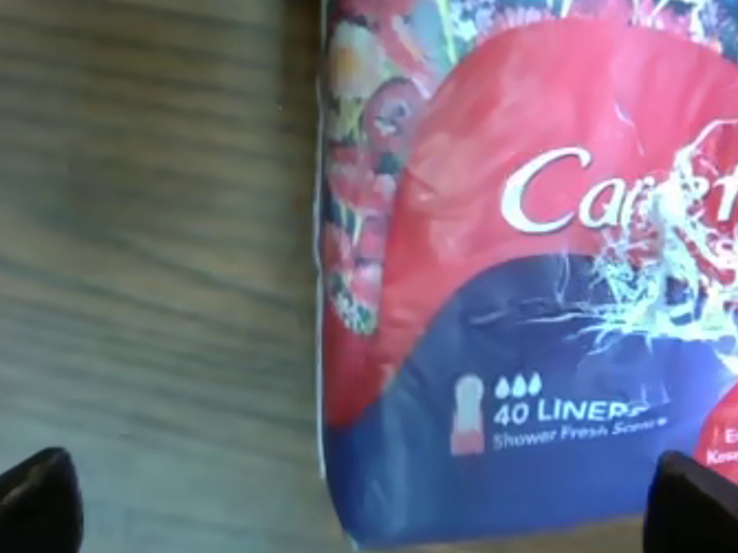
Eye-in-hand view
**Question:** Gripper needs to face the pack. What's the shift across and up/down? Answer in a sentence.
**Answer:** In the plane perpendicular to the gripper's axis, the tool must move to align with the pack by 4.6 centimetres right and 2.0 centimetres up.

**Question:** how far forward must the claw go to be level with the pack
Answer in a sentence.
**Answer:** The axial distance from the jaws to the pack is 3.9 centimetres.

